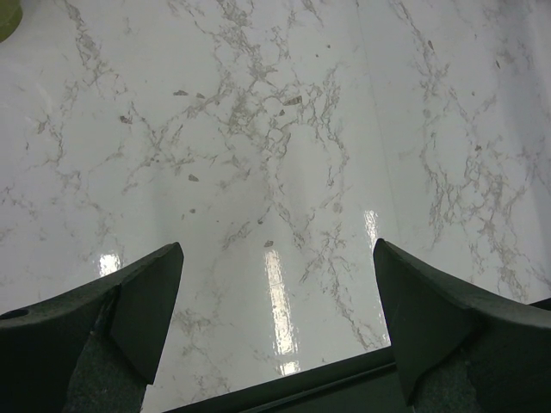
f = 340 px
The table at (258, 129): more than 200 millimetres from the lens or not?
yes
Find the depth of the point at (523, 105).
519 millimetres
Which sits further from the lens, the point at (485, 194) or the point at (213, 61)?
the point at (485, 194)
